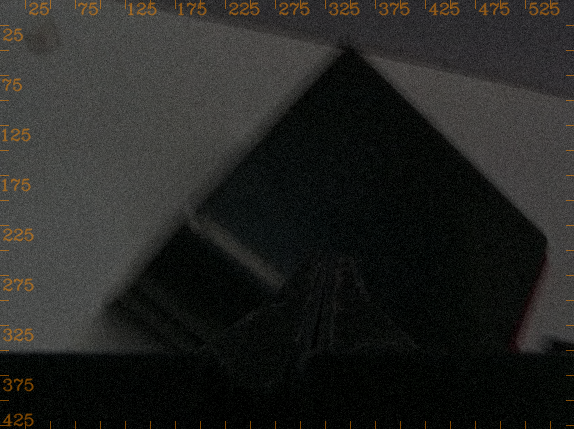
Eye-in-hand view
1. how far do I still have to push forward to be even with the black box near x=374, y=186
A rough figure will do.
~12 centimeters.
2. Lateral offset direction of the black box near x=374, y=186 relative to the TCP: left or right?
Right.
